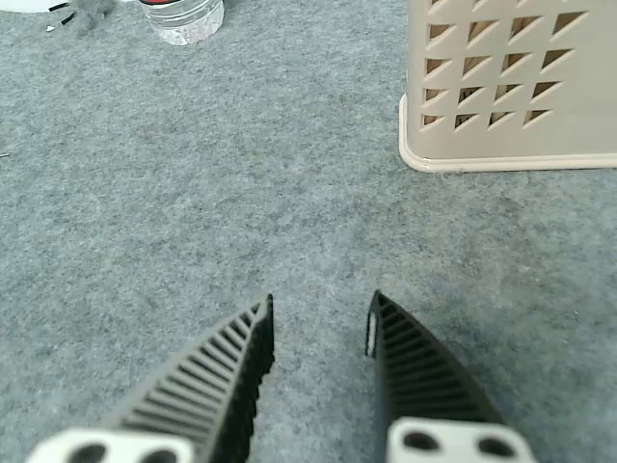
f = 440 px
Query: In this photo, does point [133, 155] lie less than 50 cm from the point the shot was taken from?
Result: yes
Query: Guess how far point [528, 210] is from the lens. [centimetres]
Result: 20.3 cm
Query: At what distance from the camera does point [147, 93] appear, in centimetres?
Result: 30.3 cm
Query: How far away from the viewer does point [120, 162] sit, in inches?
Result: 10.8 in
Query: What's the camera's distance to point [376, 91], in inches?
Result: 10.5 in
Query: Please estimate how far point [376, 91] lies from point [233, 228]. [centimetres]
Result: 12.2 cm
